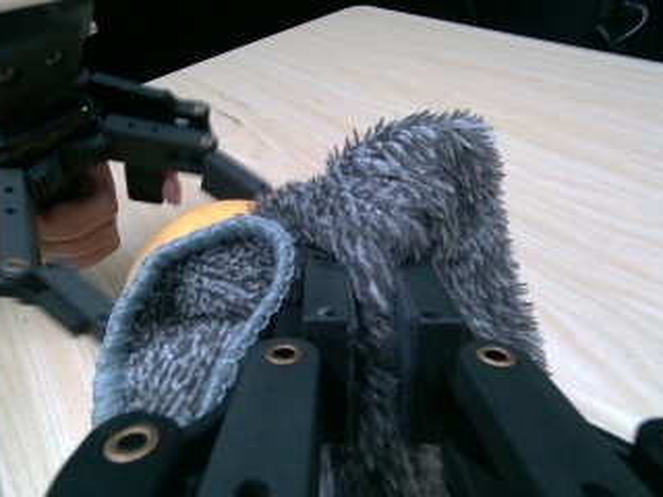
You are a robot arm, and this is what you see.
> Distance from the point at (328, 38) to the point at (643, 201)?
Options: 20.6 cm | 9.4 cm | 44.9 cm | 4.3 cm
44.9 cm
> Camera-to-point at (328, 38) range?
Options: 116.1 cm | 223.0 cm | 60.4 cm | 428.4 cm
60.4 cm
> What's the z-distance of the point at (643, 201) from the camera?
Options: 62.8 cm | 29.6 cm
29.6 cm
> Please tell me the depth of the point at (32, 226) as seen from the camera.
Options: 33.0 cm | 7.6 cm | 69.0 cm | 15.8 cm
15.8 cm
> Give me the direct distance from the point at (566, 59) to the point at (13, 340).
Options: 54.6 cm | 37.7 cm
54.6 cm
> the point at (423, 440) further from lens than the point at (525, 330)
Options: No | Yes
No
> Could you estimate how much farther the point at (566, 59) is from the camera than the point at (13, 340)?
Options: 31.2 cm | 69.6 cm | 20.9 cm | 46.6 cm
20.9 cm
